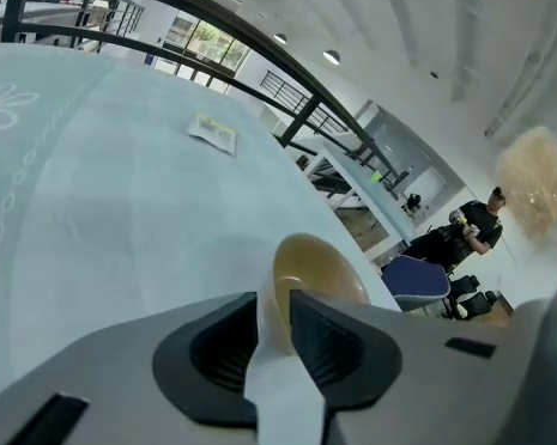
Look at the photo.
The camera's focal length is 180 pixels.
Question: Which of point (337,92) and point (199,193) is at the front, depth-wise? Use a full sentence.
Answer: Point (337,92) and point (199,193) differ in depth, and the closer of them is point (199,193).

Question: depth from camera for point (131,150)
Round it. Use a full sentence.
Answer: In this image, the depth of point (131,150) is roughly 0.16 m.

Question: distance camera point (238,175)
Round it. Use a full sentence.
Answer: From the look of it, point (238,175) is 0.26 m from the camera.

